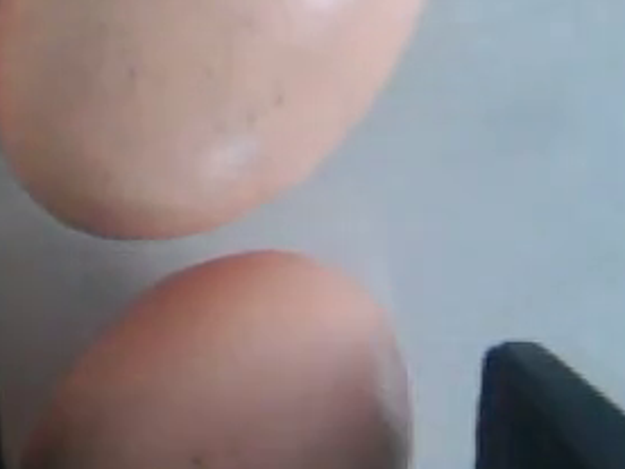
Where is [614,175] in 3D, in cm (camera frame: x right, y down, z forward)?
(3.9, -0.8, 15.0)

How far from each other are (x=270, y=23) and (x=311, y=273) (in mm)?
30

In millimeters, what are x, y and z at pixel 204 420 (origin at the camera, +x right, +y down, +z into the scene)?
(-10, 17, 107)

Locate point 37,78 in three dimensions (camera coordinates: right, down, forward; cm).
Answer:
(-2.8, -1.6, 11.0)

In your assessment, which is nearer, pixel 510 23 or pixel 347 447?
pixel 347 447

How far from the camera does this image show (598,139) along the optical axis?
148 mm

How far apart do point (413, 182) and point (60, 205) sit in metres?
0.052

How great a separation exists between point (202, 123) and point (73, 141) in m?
0.014

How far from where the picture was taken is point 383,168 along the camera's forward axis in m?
0.150

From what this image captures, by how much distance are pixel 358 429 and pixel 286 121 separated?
0.097ft

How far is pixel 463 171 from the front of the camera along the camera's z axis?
15.0 cm

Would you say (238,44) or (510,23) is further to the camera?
(510,23)

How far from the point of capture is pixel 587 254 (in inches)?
6.00

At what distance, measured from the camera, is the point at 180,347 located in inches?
4.32

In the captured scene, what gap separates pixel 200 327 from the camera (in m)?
0.111

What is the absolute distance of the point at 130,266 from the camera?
153mm

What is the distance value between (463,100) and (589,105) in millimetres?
16

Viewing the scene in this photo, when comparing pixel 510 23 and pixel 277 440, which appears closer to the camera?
pixel 277 440

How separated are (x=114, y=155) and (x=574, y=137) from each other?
0.067 m

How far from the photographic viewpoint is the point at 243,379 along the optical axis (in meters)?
0.108

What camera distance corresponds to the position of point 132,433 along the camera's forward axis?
0.107 metres
